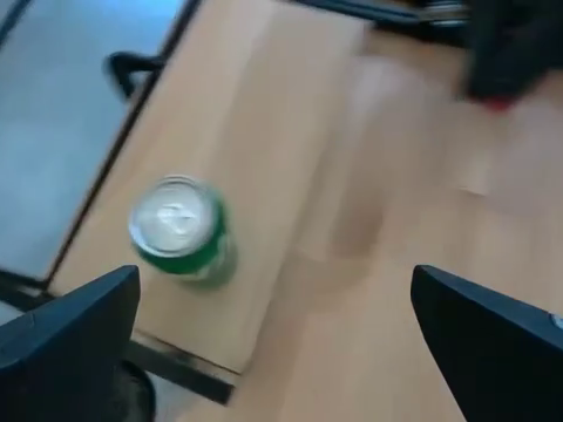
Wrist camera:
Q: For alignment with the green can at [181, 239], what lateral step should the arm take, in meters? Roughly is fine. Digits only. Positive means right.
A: -0.04
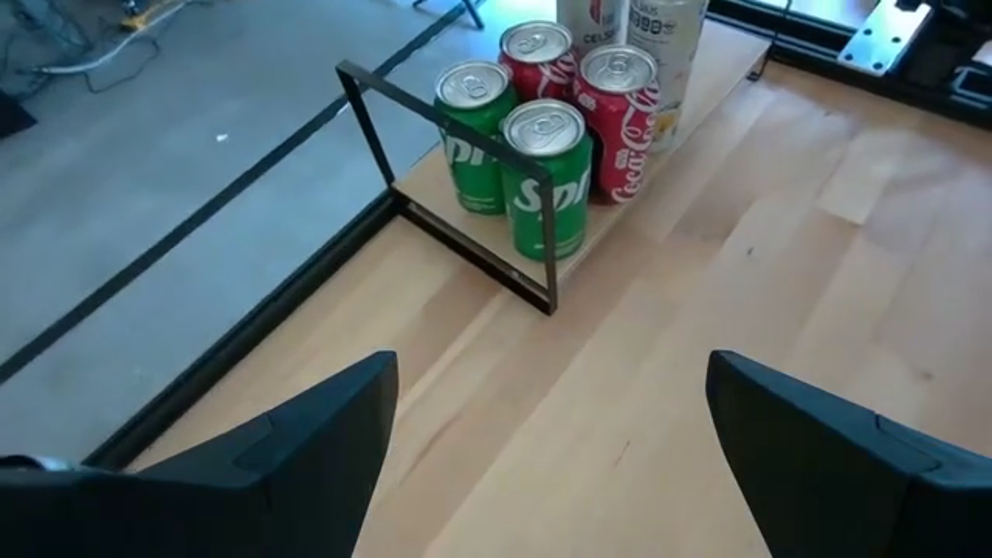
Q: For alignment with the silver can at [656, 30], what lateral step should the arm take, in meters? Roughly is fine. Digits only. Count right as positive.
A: +0.10
